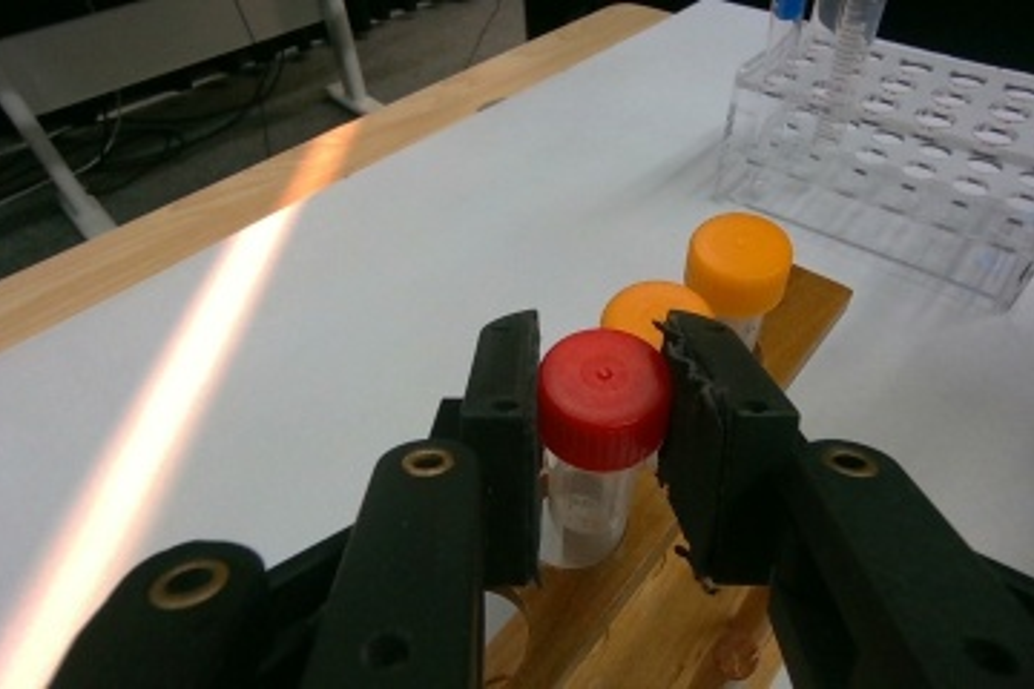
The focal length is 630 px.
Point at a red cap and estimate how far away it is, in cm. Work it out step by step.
Location: (604, 374)
Edge pixels: (604, 331), (604, 469)
Apparent size = 469 − 331 = 138 px
Real size ≈ 2.0 cm
Depth = focal length × real size / apparent size = 630 × 2.0 / 138 = 9.1 cm
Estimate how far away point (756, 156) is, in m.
0.326
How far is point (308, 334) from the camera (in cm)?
29.2
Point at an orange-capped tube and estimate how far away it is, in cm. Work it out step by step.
Location: (739, 251)
Edge pixels: (690, 245), (783, 297)
Apparent size = √((783 − 690)² + (297 − 245)²) = 107 px
Real size ≈ 2.2 cm
Depth = focal length × real size / apparent size = 630 × 2.2 / 107 = 13.0 cm
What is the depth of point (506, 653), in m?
0.113
